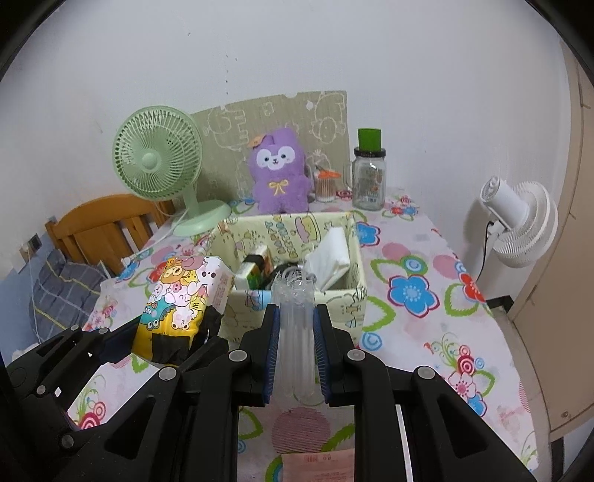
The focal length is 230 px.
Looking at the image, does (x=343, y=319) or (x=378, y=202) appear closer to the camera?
(x=343, y=319)

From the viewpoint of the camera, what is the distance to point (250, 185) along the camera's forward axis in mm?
623

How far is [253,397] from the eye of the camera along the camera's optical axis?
6.4cm

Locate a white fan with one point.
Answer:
(520, 223)

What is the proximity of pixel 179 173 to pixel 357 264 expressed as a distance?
382 mm

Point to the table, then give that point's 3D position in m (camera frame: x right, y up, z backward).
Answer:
(427,260), at (0.226, -0.010, -0.344)

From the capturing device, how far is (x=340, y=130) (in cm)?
51.9

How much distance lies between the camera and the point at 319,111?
0.491 metres

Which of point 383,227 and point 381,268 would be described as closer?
point 381,268

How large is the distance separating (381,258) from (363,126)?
367mm

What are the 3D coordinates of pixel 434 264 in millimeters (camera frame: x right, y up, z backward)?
(235, -18, -334)

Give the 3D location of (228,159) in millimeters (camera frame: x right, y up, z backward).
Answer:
(-186, 262, -577)

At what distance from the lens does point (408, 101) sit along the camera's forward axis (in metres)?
0.446

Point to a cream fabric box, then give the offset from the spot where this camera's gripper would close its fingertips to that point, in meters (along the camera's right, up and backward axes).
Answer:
(353, 297), offset (0.048, 0.000, -0.060)

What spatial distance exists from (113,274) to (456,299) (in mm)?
1205

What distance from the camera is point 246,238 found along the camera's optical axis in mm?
337

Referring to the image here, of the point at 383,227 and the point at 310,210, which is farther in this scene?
the point at 310,210

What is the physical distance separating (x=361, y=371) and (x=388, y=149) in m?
0.614

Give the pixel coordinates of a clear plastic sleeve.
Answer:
[295,319]

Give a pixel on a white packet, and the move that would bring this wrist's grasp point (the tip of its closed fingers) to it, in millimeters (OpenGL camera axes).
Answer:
(330, 256), offset (40, 34, -129)

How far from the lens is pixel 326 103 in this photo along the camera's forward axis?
477 mm

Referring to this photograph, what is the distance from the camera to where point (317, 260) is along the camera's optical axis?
28.6 centimetres
